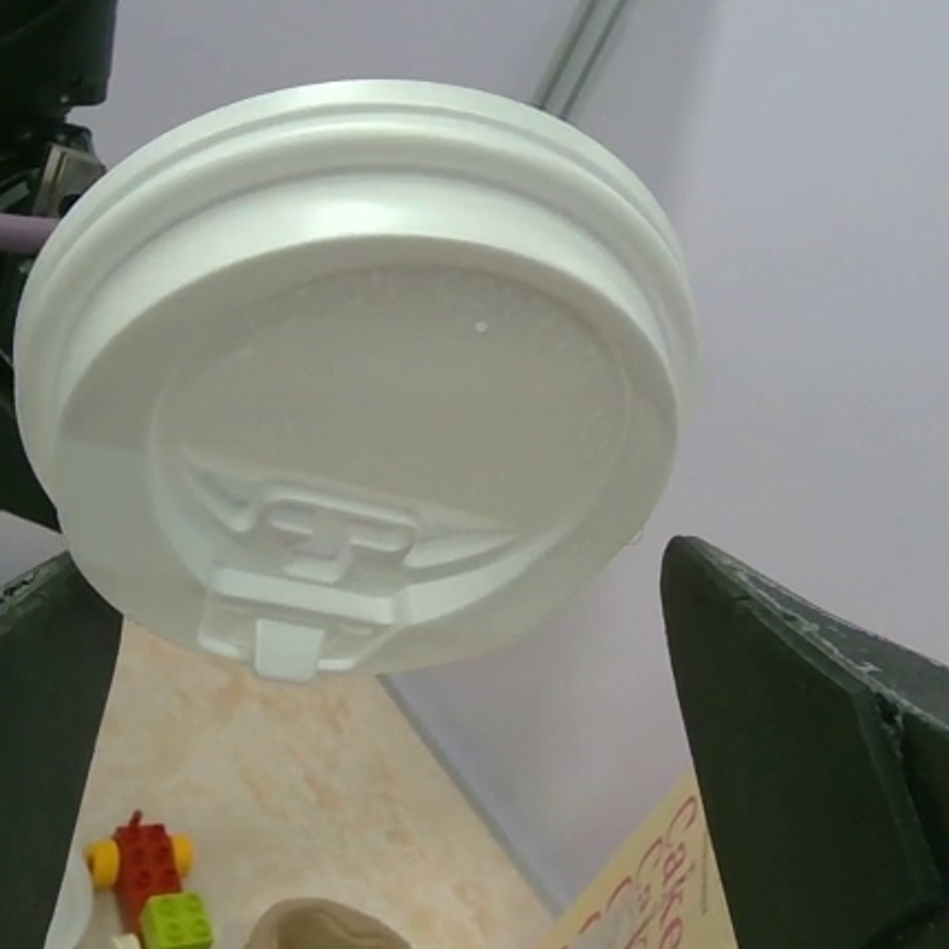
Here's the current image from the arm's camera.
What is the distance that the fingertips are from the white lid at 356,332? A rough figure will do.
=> The gap is 6 centimetres.
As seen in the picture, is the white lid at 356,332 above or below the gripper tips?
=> In the picture, the white lid at 356,332 is above the gripper tips.
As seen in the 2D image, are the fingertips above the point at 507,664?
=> Yes.
